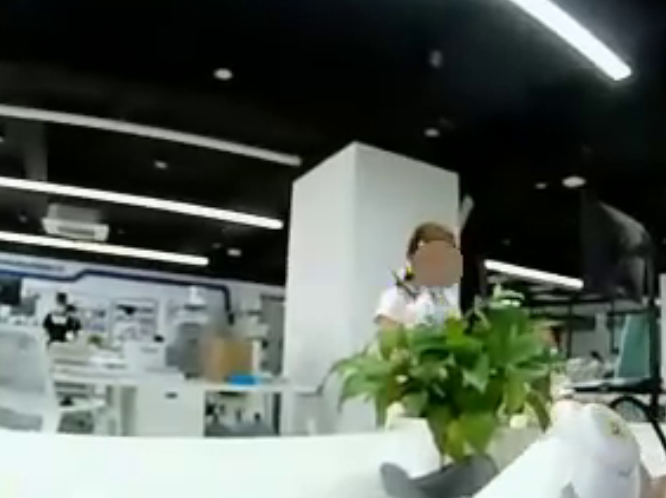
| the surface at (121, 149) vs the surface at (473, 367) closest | the surface at (473, 367) |
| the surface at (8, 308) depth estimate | 4.2 metres |
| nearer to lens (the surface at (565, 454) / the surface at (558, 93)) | the surface at (565, 454) |
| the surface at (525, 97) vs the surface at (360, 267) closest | the surface at (525, 97) |
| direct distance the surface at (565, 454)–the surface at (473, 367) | 0.5 metres |
